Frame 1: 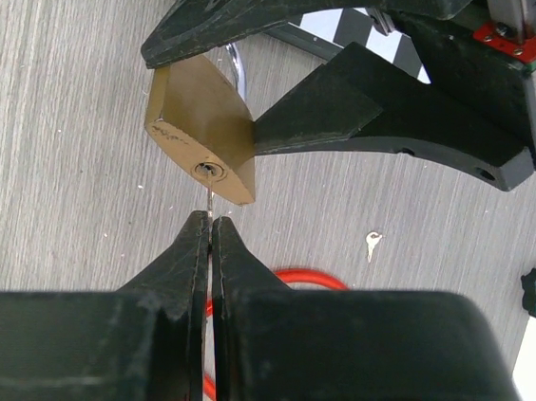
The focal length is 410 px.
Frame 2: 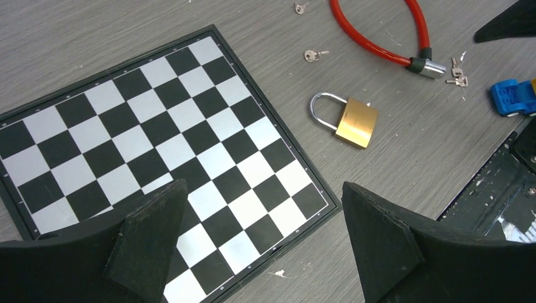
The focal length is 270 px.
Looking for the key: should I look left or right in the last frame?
Right
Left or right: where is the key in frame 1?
Right
